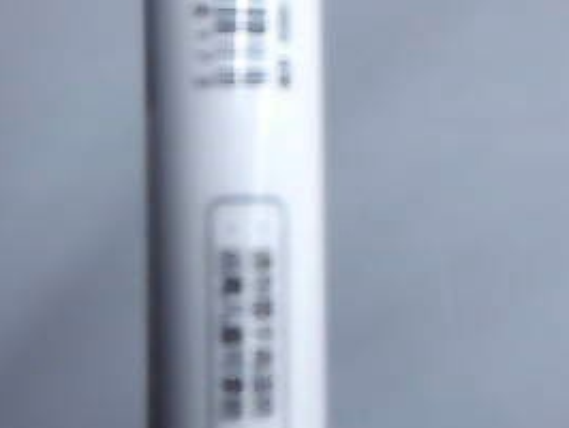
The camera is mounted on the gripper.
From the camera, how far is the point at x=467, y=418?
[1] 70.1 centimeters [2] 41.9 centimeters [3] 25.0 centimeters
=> [2]
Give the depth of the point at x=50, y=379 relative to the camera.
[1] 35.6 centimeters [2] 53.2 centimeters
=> [2]
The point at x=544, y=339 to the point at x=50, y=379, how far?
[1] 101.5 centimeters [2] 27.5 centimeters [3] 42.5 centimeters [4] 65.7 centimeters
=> [2]
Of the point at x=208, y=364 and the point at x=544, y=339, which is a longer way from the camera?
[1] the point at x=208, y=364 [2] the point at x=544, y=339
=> [2]
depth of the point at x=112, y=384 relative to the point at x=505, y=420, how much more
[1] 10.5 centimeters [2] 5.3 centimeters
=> [1]
